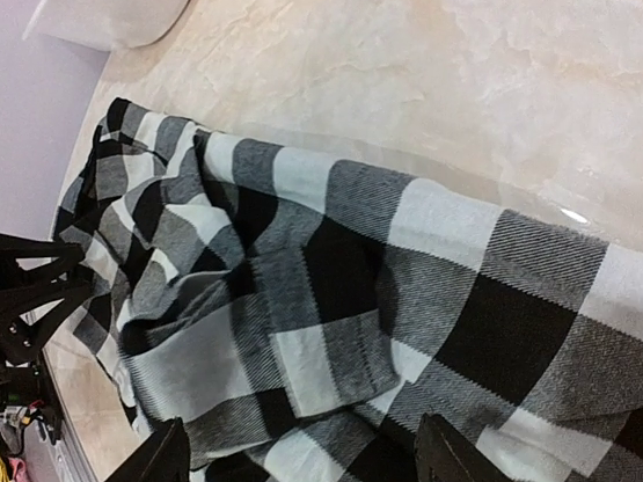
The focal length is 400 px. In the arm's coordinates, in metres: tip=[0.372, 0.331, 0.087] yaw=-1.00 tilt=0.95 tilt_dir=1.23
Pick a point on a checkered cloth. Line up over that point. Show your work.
Checkered cloth: at (298, 301)
Where the gripper would land: (409, 404)
Error right in the image ≈ -0.025 m
Error up in the image ≈ 0.041 m
Image right, in the arm's axes = (cos(yaw), sin(yaw)) = (cos(-1.00), sin(-1.00)) = (0.540, -0.841)
Image up, in the arm's axes = (-sin(yaw), cos(yaw)) = (0.841, 0.540)
Move = error right × image right + error up × image up = -0.025 × (0.540, -0.841) + 0.041 × (0.841, 0.540) = (0.021, 0.043) m
Goal = tip + move = (0.372, 0.331) + (0.021, 0.043) = (0.393, 0.374) m
Distance to move = √(0.021² + 0.043²) = 0.048 m
Lined up already (within 0.02 m)? 0.048 ≥ 0.02, so no
